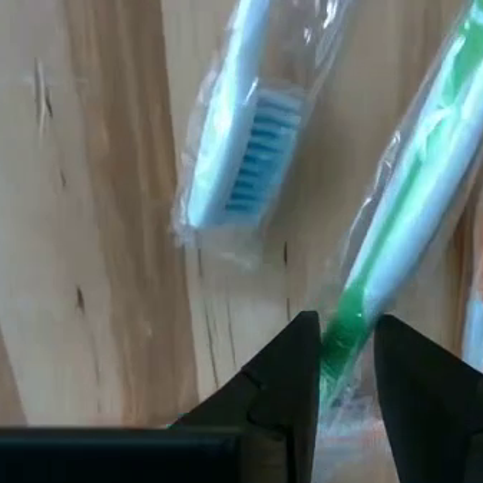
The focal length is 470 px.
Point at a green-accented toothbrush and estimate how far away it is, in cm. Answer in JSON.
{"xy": [433, 172], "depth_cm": 9.3}
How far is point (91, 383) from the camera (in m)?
0.12
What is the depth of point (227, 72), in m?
0.09
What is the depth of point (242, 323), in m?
0.12
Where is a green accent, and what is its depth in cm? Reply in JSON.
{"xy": [480, 35], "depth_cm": 8.7}
